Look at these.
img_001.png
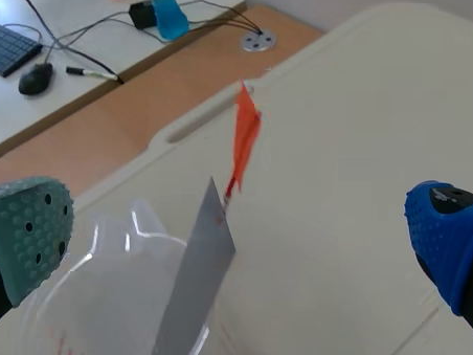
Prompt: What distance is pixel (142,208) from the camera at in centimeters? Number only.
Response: 34.6

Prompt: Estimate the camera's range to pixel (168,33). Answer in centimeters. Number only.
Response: 90.2

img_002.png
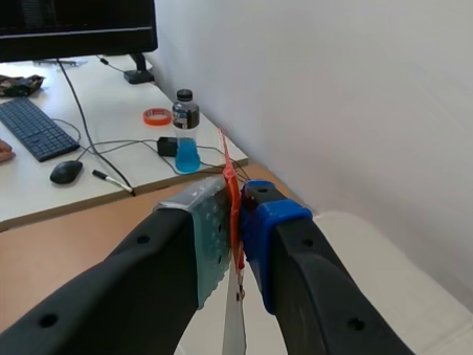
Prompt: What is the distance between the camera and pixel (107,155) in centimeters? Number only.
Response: 118.1

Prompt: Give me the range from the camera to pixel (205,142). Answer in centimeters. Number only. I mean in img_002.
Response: 126.0

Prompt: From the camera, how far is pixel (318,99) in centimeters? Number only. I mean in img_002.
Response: 89.8

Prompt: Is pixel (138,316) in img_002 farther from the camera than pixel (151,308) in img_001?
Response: No

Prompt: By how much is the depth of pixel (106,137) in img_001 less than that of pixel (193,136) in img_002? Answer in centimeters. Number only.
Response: 35.2

